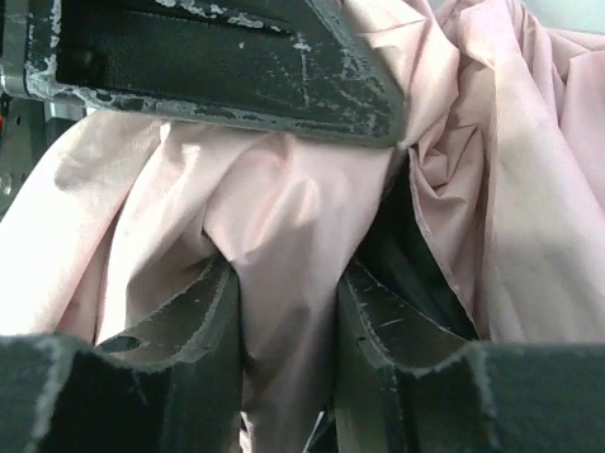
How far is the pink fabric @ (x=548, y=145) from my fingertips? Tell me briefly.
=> Distance from the fingertips to the pink fabric: 0.075 meters.
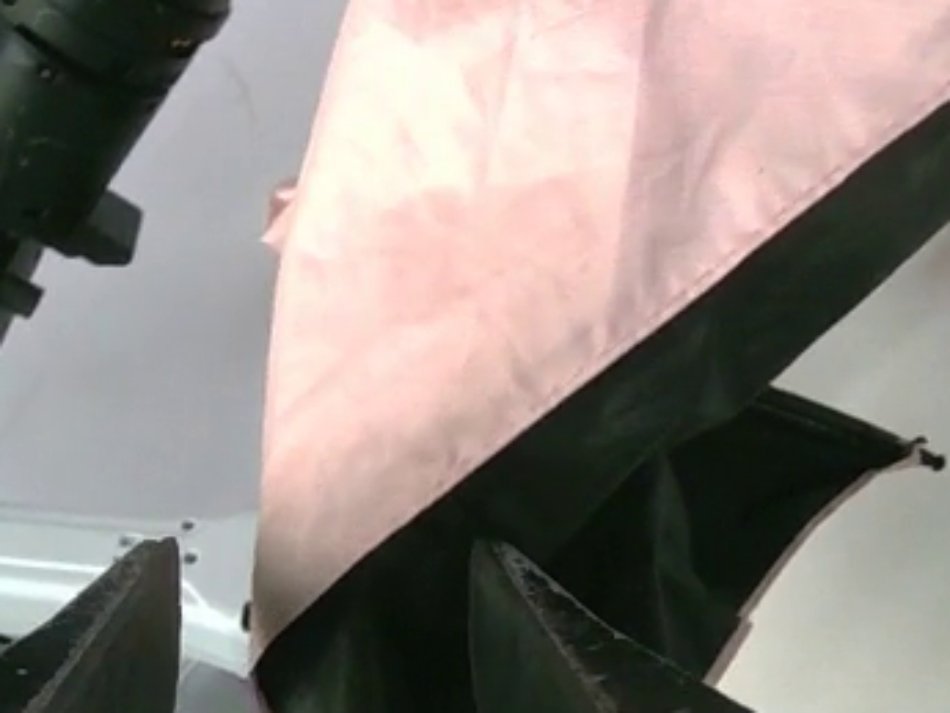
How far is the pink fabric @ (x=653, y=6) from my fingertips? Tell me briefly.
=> Distance from the fingertips to the pink fabric @ (x=653, y=6): 0.081 meters.
